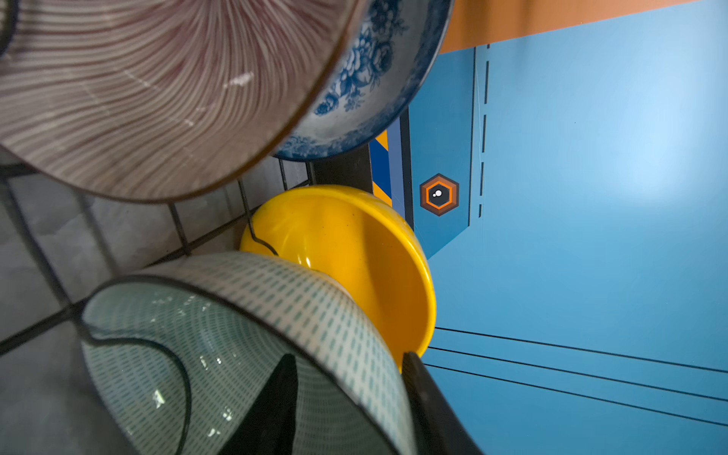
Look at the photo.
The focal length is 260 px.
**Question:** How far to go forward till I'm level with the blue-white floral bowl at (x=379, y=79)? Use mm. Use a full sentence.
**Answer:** Moving straight along its axis, the tool tip reaches the level of the blue-white floral bowl at (x=379, y=79) after 83 millimetres.

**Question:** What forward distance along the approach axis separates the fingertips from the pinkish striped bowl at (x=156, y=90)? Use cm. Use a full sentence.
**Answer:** The approach depth from the fingertips to the pinkish striped bowl at (x=156, y=90) is about 2.6 centimetres.

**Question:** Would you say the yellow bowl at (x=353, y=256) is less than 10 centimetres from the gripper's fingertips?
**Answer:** Yes.

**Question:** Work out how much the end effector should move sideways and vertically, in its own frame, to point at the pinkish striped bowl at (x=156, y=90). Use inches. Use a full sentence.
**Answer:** The gripper should go 2.3 inches to the left and 3.4 inches up.

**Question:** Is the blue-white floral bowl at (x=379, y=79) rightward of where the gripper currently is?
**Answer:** Yes.

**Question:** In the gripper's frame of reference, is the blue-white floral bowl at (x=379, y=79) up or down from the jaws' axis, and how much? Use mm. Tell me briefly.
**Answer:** Move 89 millimetres up.

